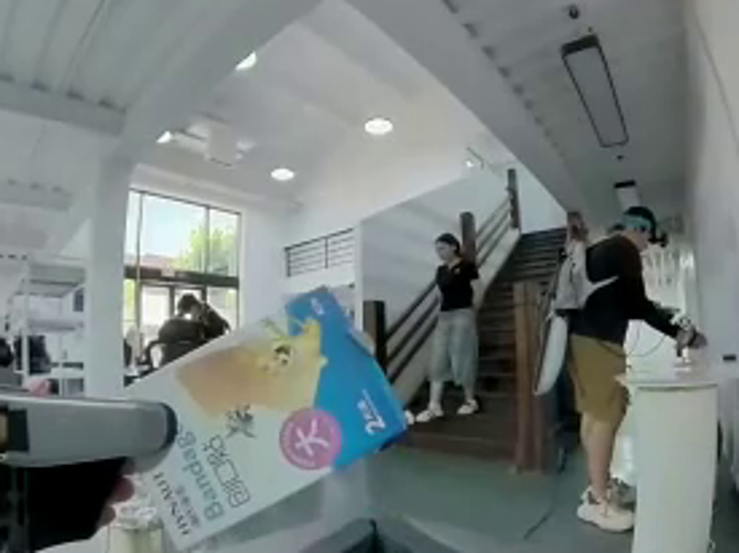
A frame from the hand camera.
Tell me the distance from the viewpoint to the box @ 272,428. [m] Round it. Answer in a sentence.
The distance between the lens and the box @ 272,428 is 0.20 metres.
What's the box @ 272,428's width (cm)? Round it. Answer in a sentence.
From the image, the width of the box @ 272,428 is estimated at 9 centimetres.
